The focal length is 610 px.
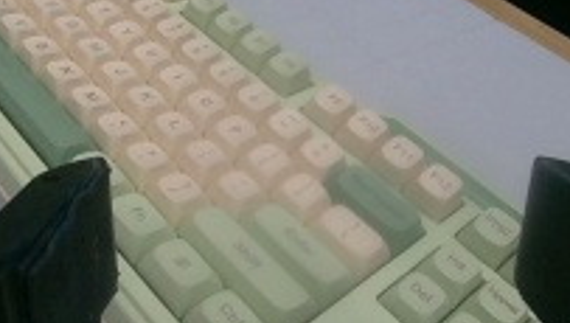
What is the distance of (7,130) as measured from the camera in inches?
8.60

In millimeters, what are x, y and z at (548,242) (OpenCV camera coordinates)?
(40, 12, 93)

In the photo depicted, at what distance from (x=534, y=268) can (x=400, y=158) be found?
143mm

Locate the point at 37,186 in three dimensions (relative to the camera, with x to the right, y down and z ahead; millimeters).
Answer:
(-36, 4, 87)

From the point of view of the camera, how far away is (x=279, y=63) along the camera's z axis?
0.270 meters

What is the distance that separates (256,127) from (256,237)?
57 millimetres

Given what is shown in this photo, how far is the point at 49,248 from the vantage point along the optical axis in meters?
0.072

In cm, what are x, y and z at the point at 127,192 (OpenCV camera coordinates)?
(-5.3, 1.1, 20.4)

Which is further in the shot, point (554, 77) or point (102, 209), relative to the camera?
point (554, 77)

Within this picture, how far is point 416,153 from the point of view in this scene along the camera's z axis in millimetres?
241

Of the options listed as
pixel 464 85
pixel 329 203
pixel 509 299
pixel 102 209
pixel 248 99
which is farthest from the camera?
pixel 464 85

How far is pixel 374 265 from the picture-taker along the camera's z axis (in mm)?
206

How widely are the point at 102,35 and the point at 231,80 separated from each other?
65 mm

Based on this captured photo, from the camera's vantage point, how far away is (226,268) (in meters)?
0.189

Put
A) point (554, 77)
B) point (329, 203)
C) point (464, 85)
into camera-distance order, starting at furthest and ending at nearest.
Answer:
point (554, 77)
point (464, 85)
point (329, 203)

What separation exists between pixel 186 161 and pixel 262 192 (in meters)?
0.030

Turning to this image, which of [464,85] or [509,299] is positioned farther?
[464,85]

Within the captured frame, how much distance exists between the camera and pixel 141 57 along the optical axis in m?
0.258

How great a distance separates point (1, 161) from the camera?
8.35 inches

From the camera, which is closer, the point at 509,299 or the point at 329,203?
the point at 509,299

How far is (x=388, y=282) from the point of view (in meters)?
0.205
